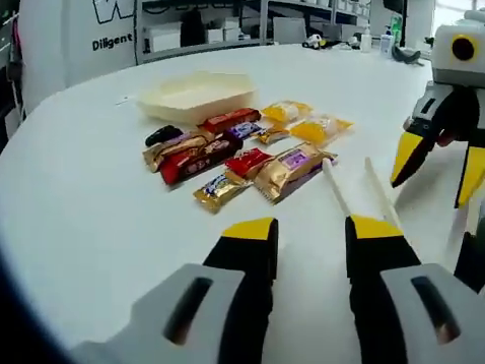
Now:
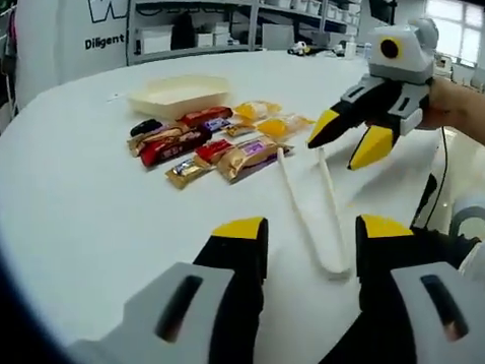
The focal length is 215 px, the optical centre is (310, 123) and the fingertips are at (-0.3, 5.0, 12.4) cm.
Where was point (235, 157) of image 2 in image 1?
[277, 171]
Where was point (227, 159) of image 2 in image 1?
[267, 174]
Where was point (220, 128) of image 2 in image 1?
[250, 134]
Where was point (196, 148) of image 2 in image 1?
[225, 160]
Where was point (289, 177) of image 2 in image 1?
[343, 193]
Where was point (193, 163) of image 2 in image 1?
[226, 180]
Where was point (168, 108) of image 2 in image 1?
[188, 112]
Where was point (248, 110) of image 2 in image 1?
[277, 112]
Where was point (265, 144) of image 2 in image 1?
[308, 155]
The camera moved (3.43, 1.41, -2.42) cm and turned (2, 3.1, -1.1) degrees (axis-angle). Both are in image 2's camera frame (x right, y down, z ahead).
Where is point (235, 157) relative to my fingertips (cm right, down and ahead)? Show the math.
Match in image 1: (277, 171)
Lens distortion: too large to triangulate
Estimated depth ~ 20.2 cm
Right of the camera ~ -7.4 cm
Down from the camera ~ 3.3 cm
From the fingertips = (right, down, depth) - fingertips = (-7.4, 3.3, 20.2) - (-0.3, 5.0, 12.4) = (-7.1, -1.7, 7.8) cm
Would the fingertips close on that exact spot? no
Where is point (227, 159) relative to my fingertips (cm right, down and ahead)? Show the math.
Match in image 1: (267, 174)
Lens distortion: too large to triangulate
Estimated depth ~ 20.1 cm
Right of the camera ~ -8.3 cm
Down from the camera ~ 3.6 cm
From the fingertips = (right, down, depth) - fingertips = (-8.3, 3.6, 20.1) - (-0.3, 5.0, 12.4) = (-8.0, -1.4, 7.7) cm
Would the fingertips close on that exact spot? no
